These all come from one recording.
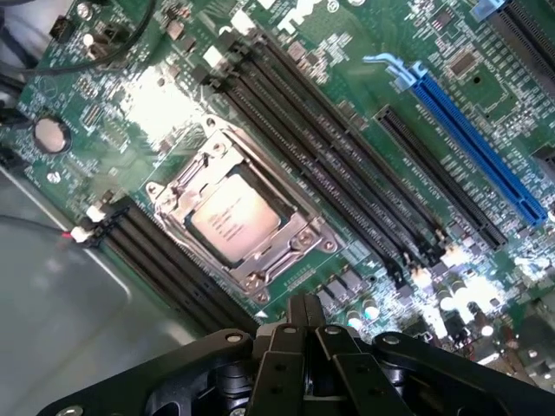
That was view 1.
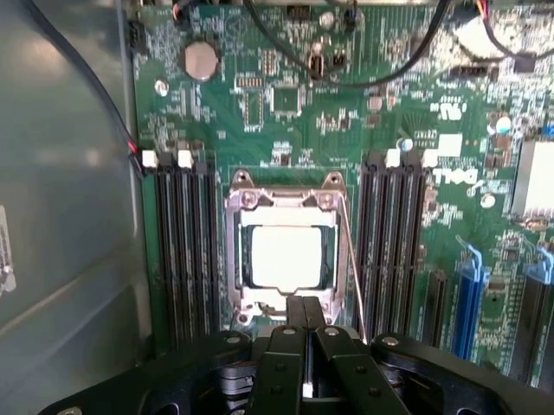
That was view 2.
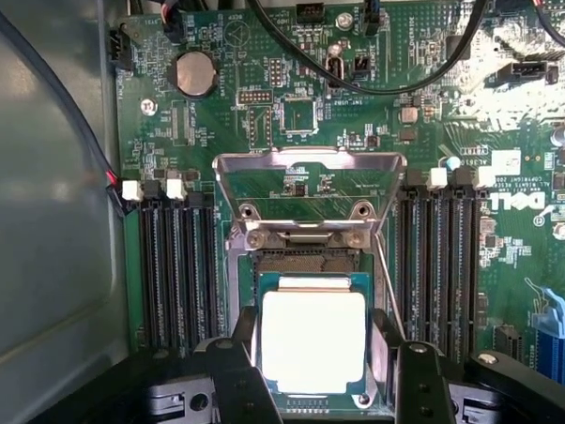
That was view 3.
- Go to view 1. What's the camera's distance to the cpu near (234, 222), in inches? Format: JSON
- {"value_in": 7.7}
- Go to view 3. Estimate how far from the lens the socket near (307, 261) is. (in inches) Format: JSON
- {"value_in": 6.9}
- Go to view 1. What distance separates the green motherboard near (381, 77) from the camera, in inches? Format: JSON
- {"value_in": 6.5}
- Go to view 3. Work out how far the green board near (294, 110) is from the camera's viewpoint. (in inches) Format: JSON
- {"value_in": 7.0}
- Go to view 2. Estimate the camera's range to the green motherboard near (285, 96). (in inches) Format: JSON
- {"value_in": 7.8}
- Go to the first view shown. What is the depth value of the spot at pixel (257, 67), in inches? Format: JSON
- {"value_in": 6.7}
